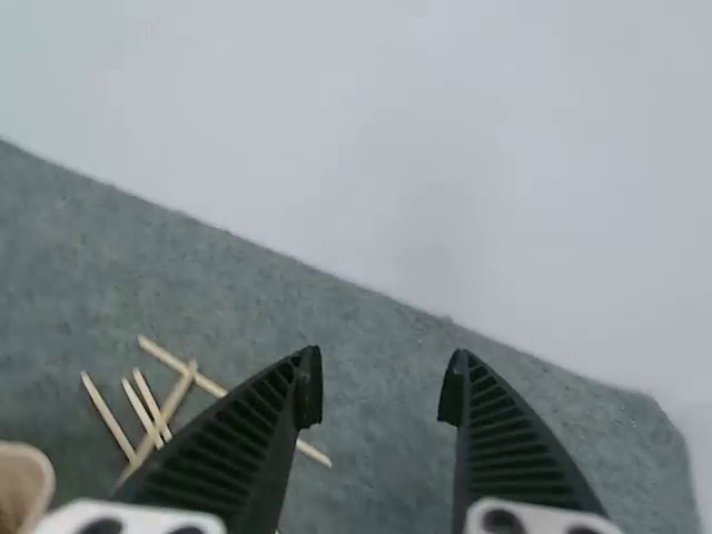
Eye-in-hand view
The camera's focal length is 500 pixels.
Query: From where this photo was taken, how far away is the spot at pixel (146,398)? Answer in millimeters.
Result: ~402 mm
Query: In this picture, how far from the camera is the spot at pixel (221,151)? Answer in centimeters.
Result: ~49.9 cm
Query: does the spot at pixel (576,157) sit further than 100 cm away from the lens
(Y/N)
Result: N
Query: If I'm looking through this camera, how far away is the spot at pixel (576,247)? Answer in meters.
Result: ~0.521 m
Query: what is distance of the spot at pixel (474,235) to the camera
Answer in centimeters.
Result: ~52.7 cm
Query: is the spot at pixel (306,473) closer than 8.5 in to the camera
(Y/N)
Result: N
